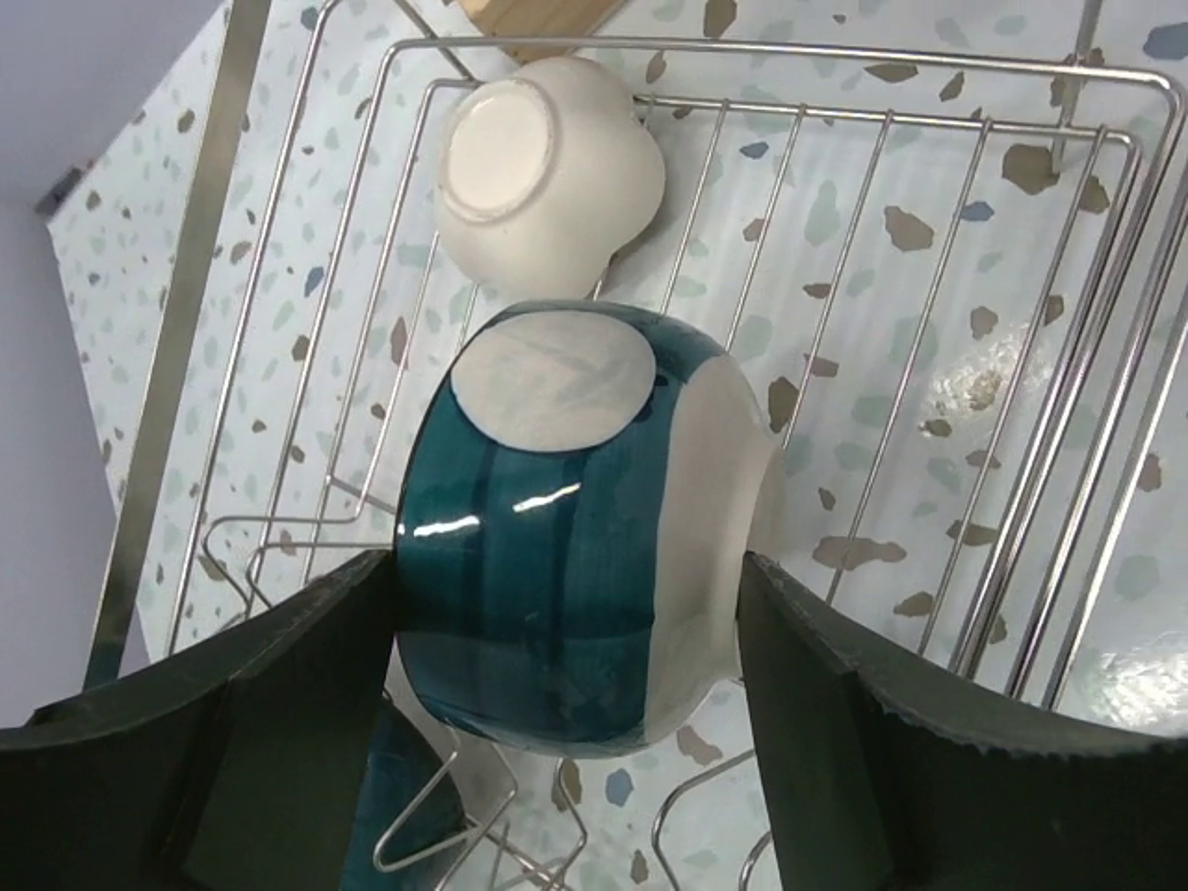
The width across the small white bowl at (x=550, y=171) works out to 7.9 centimetres.
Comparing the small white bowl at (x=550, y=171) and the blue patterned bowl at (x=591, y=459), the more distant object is the small white bowl.
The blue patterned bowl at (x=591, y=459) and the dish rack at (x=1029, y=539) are 17.0 centimetres apart.
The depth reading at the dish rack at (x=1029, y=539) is 23.0 centimetres.
